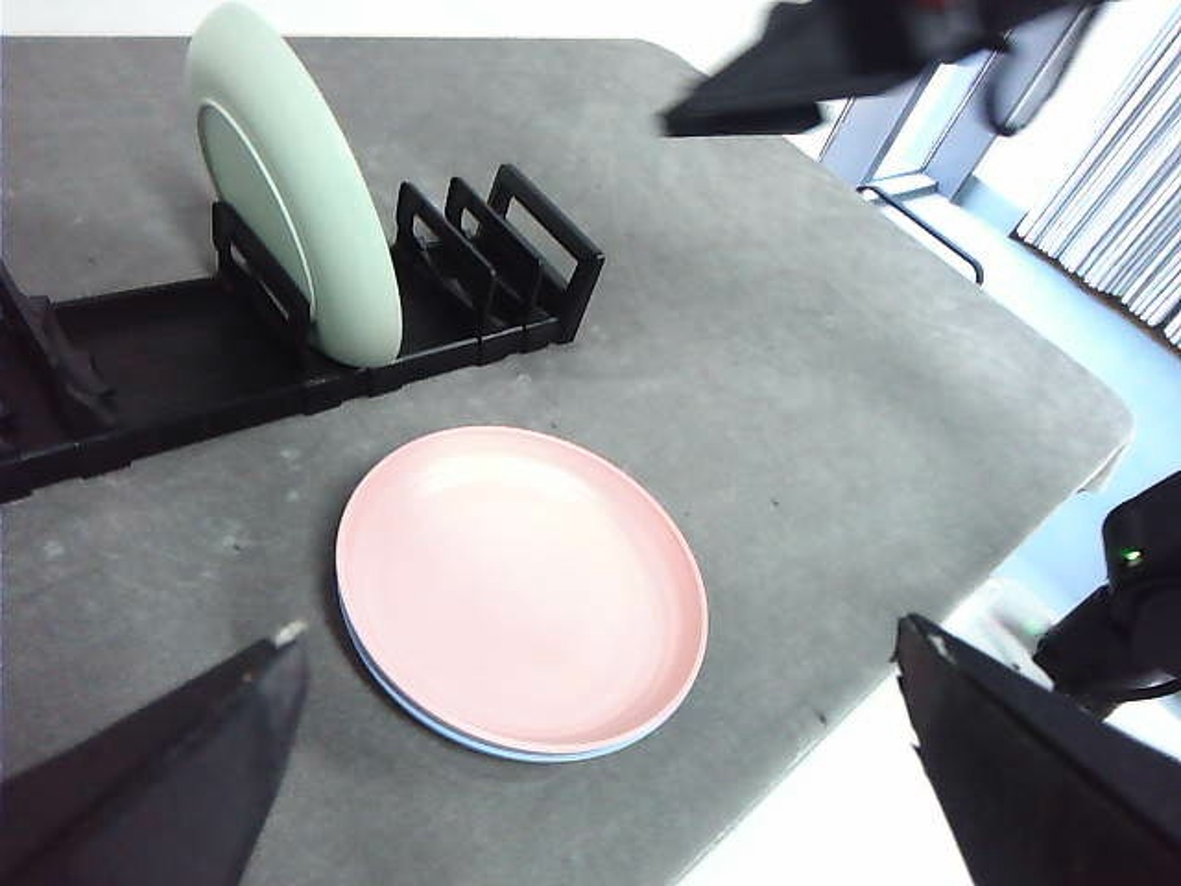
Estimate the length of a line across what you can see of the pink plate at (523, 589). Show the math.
Actual size ≈ 19.9 cm
Edges: (350, 504), (694, 677)
Size in pixels = sqrt((694 - 350)^2 + (677 - 504)^2) = 385 px
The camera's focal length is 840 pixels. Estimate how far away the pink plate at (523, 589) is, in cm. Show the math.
Distance = focal length * actual size / size in pixels = 840 * 19.9 / 385 = 43.4 cm
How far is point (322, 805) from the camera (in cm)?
36.1
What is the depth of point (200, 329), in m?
0.517
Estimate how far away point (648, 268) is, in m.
0.755
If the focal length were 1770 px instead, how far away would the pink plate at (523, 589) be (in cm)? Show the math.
Distance = focal length * actual size / size in pixels = 1770 * 19.9 / 385 = 91.5 cm
